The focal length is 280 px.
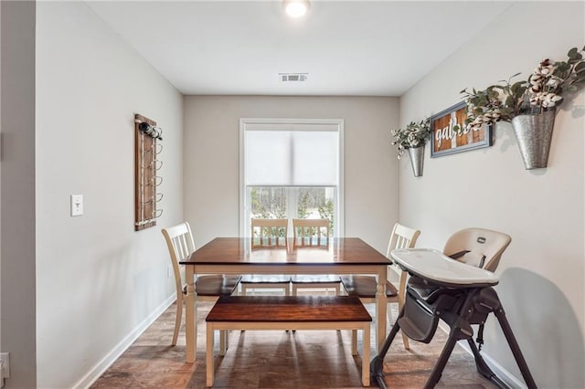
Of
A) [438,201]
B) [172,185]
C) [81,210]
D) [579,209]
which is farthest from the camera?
[172,185]

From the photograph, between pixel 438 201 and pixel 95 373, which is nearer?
pixel 95 373

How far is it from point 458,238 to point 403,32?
62.8 inches

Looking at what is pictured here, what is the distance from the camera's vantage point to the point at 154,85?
2773mm

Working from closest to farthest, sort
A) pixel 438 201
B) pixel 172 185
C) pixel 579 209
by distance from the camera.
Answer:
pixel 579 209 → pixel 438 201 → pixel 172 185

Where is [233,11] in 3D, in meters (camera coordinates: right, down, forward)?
(-0.40, -1.25, 1.89)

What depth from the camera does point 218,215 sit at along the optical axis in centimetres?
357

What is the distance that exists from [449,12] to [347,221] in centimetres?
237

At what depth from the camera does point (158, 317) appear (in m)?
2.81

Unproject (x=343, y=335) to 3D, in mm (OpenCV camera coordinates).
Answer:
(451, 1255, 2457)

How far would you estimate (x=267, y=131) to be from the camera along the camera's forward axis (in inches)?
141

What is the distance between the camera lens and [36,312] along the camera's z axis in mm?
1450

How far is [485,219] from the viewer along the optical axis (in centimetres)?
206

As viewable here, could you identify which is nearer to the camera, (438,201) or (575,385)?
(575,385)

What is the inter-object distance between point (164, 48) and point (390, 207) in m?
3.05

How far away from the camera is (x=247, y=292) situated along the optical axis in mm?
3406

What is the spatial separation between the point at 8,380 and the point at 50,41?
185 centimetres

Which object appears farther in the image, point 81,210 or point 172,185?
point 172,185

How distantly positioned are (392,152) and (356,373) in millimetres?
2601

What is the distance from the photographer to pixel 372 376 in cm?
190

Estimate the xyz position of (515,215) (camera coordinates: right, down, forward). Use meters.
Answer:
(1.45, 0.14, 1.79)

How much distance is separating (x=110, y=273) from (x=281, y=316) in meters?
1.33

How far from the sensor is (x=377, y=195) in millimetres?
3623
